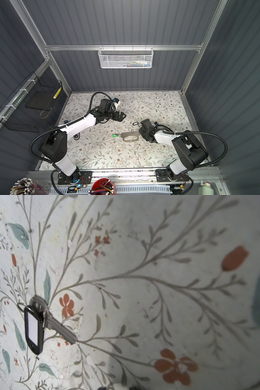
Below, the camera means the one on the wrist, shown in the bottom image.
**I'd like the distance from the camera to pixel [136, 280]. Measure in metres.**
0.079

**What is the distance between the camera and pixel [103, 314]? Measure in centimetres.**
9.3

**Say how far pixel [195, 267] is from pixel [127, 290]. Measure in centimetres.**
3.2

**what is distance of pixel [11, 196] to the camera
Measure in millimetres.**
116

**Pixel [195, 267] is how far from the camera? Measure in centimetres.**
6.5

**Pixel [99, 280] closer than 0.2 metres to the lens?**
Yes.

